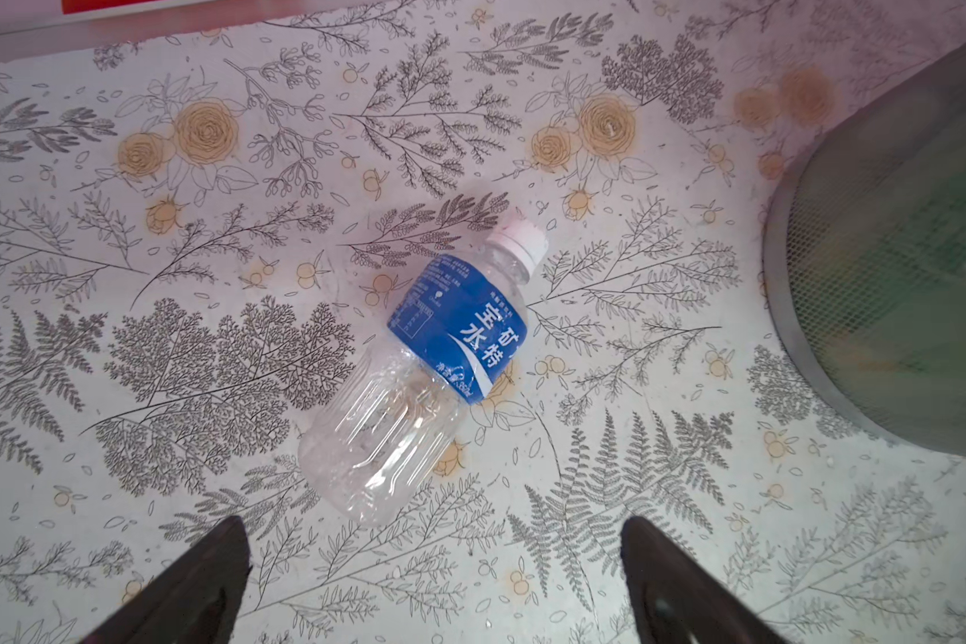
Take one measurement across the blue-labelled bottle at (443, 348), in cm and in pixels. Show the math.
Real size: about 18.7 cm
Opposite edges: (330, 503), (533, 225)
Size in pixels = sqrt((533 - 330)^2 + (503 - 225)^2) = 344 px
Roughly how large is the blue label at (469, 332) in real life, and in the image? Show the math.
Real size: about 6.0 cm
Opposite edges: (414, 282), (505, 366)
Size in pixels = sqrt((505 - 414)^2 + (366 - 282)^2) = 124 px
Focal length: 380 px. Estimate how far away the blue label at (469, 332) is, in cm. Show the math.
Distance from the camera = focal length * real size / size in pixels = 380 * 6.0 / 124 = 18.4 cm
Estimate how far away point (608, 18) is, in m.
0.266
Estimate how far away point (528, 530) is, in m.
0.233
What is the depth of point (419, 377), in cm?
23.7
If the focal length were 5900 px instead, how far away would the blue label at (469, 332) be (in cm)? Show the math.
Distance from the camera = focal length * real size / size in pixels = 5900 * 6.0 / 124 = 285.5 cm
